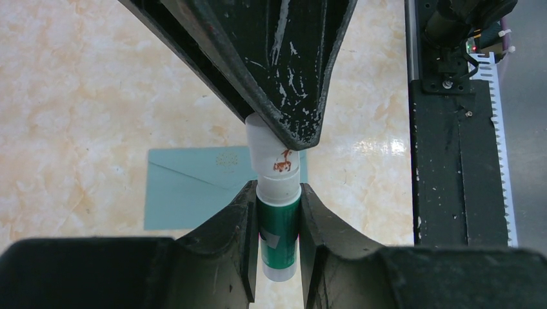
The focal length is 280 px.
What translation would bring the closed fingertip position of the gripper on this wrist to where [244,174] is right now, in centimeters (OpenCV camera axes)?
(-4.7, 0.8, 23.6)

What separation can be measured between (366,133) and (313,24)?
34.1 cm

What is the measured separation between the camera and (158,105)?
409 millimetres

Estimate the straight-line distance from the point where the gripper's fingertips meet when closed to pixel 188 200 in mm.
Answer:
262

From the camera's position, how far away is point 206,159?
390 millimetres

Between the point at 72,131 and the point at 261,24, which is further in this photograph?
the point at 72,131

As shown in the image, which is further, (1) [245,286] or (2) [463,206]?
(2) [463,206]

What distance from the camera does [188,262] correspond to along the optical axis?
4.4cm

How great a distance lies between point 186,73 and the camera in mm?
421

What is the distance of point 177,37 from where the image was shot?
75 millimetres

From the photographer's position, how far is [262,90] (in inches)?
3.08

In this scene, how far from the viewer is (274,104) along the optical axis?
0.08 metres

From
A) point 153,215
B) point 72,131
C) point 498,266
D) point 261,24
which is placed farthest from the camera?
point 72,131

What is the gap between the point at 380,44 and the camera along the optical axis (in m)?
0.43

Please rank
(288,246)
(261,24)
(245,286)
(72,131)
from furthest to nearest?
1. (72,131)
2. (288,246)
3. (245,286)
4. (261,24)

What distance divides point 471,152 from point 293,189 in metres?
0.38

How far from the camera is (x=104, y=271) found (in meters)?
0.03

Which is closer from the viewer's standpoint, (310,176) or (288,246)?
(288,246)

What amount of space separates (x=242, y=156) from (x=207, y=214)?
90mm

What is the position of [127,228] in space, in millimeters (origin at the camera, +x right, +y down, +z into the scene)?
(-200, 98, 368)

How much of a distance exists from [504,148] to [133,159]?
52.5 cm

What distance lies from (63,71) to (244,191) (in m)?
0.45

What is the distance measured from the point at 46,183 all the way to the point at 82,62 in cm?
19.0

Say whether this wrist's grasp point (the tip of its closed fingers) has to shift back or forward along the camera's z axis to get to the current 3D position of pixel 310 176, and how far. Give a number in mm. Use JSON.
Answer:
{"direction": "forward", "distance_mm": 236}

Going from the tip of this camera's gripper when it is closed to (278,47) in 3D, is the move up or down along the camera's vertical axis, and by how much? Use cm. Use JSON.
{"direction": "up", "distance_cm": 4.8}

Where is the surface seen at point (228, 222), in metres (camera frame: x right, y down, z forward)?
(-0.016, 0.022, 0.091)

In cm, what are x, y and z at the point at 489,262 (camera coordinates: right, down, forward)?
(2.5, 1.3, 3.3)
